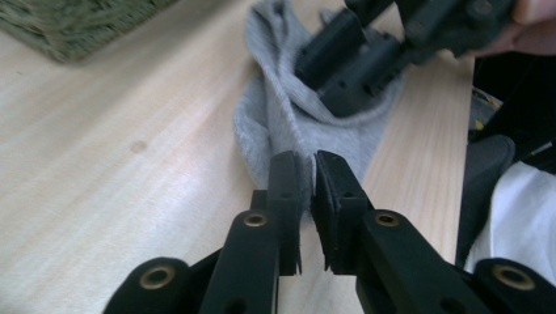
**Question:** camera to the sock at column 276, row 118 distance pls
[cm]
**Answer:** 11.7 cm

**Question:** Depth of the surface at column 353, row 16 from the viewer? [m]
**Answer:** 0.137 m

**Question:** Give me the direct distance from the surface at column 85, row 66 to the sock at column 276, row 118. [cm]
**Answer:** 9.5 cm

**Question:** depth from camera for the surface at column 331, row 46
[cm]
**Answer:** 14.0 cm

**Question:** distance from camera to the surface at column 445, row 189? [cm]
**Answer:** 15.9 cm

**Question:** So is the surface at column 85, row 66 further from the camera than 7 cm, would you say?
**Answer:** yes

